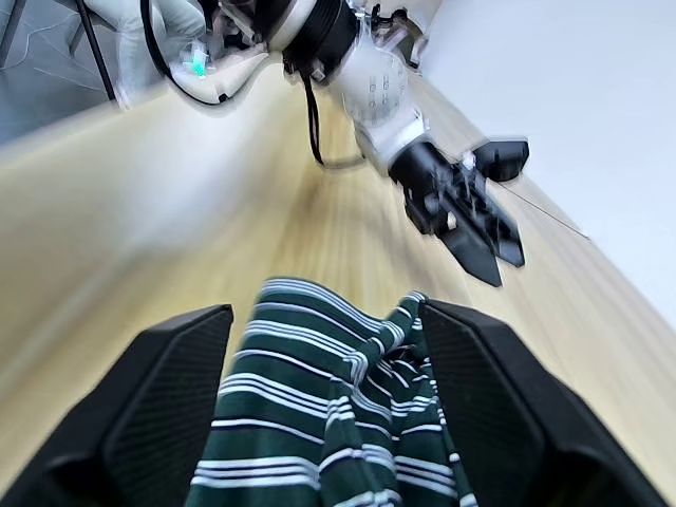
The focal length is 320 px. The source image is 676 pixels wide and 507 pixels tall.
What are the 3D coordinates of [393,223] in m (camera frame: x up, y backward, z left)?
(0.059, -0.389, -0.067)

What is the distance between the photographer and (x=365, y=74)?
10.11 inches

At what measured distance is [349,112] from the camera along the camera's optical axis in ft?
0.95

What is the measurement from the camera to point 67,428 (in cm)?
5.1

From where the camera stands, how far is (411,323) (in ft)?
0.85

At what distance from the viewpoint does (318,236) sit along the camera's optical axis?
1.008 feet

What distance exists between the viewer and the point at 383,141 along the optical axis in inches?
11.09

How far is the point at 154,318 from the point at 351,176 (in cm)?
31.1

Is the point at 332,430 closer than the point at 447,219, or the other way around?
the point at 332,430

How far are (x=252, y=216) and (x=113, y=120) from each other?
0.516 ft

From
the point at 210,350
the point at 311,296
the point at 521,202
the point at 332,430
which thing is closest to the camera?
the point at 210,350

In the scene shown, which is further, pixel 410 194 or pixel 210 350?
pixel 410 194

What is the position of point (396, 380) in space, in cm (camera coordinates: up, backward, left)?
(-7.5, -22.1, -4.0)

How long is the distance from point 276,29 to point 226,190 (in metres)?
0.13

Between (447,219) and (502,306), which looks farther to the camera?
(502,306)

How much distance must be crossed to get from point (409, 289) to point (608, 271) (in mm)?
535

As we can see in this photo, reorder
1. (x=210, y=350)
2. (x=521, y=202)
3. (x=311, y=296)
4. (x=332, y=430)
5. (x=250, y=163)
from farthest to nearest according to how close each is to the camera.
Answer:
(x=521, y=202) > (x=250, y=163) > (x=311, y=296) > (x=332, y=430) > (x=210, y=350)

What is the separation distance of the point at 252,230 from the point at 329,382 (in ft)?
0.48

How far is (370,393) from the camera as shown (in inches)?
8.05

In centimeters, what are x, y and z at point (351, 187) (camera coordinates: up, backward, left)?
(10.7, -40.4, -1.6)

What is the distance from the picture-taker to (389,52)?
0.26m

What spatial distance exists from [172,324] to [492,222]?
0.811 feet

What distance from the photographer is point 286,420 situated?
169 mm
